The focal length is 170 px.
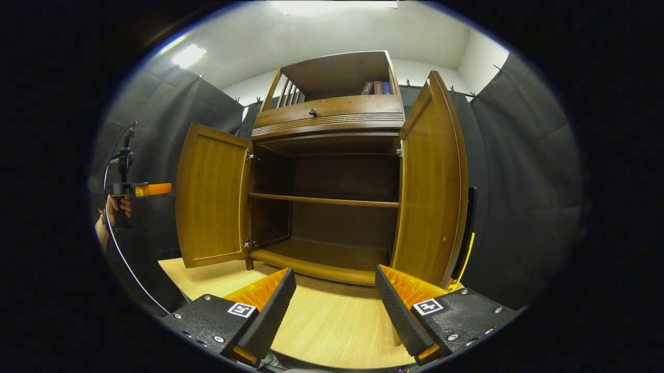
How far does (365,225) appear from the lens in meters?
0.777

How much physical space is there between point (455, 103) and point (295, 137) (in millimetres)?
1107

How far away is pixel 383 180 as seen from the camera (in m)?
0.742

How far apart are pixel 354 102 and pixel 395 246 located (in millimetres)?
508

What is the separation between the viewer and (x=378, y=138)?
467mm

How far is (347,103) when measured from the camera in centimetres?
46.6

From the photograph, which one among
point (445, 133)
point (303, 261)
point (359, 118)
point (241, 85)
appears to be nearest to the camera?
point (445, 133)

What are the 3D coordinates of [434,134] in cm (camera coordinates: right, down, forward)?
(14.4, -9.1, 19.1)

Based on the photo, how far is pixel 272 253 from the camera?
0.605 m

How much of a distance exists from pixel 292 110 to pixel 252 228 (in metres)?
0.544

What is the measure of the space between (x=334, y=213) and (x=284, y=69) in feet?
3.095

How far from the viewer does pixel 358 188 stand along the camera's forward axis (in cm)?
77.5

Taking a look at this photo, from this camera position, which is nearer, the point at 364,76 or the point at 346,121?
the point at 346,121

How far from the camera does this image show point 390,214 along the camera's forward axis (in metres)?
0.742

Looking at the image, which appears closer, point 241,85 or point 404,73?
point 404,73

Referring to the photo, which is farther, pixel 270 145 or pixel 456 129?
pixel 270 145

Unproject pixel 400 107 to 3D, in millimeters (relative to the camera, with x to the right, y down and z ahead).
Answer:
(203, -285, 412)

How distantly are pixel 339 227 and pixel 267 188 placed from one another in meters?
0.405

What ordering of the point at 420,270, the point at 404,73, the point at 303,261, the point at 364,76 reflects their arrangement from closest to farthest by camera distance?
the point at 420,270, the point at 303,261, the point at 364,76, the point at 404,73

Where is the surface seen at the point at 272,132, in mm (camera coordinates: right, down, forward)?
(-222, -238, 539)

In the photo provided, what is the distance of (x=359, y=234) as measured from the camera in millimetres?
781

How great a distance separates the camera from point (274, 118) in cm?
54.7

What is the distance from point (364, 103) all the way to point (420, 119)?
269mm
